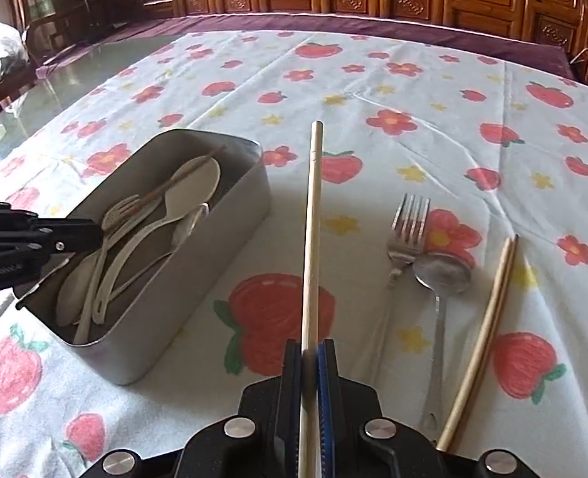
Which sits in front relative to the camera, the tray located at (188, 278) or the metal fork located at (402, 243)?
The tray.
Which is further off, the pale chopstick located at (313, 236) or pixel (219, 91)?
Pixel (219, 91).
Quick one: depth of pixel (416, 441) in mm?
Around 65 mm.
How far is pixel (189, 403) from me, looking through this camera in mm?
Around 215 mm.
Estimate how far from the lens pixel (568, 22) is. I need it in mm.
Around 831 mm.
How far does pixel (577, 351) lie from the point of view of this shot in mm?
Around 202 mm.
What is the distance between the camera and pixel (47, 202) in mm?
Around 386 mm.
